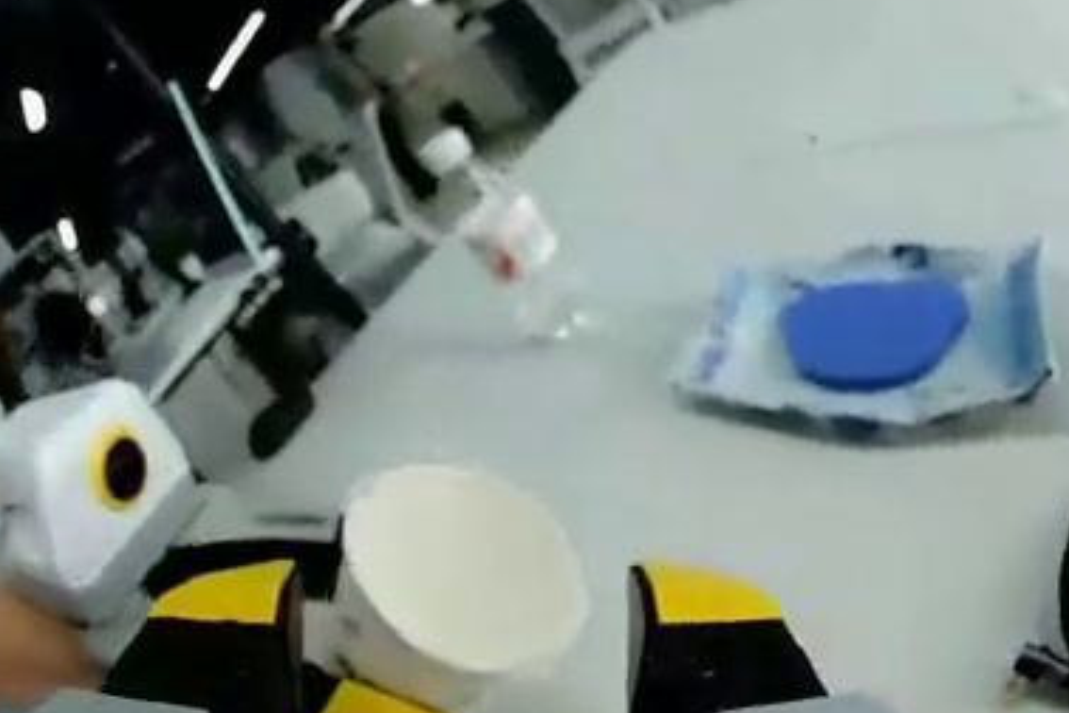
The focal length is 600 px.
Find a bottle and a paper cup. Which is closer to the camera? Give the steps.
Bottle: at (504, 224), depth ~ 41.3 cm
Paper cup: at (459, 584), depth ~ 14.5 cm
Compare the depths: 14.5 < 41.3
Closer: paper cup
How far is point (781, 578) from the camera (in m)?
0.20
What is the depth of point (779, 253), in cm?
36.4
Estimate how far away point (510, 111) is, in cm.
424.9
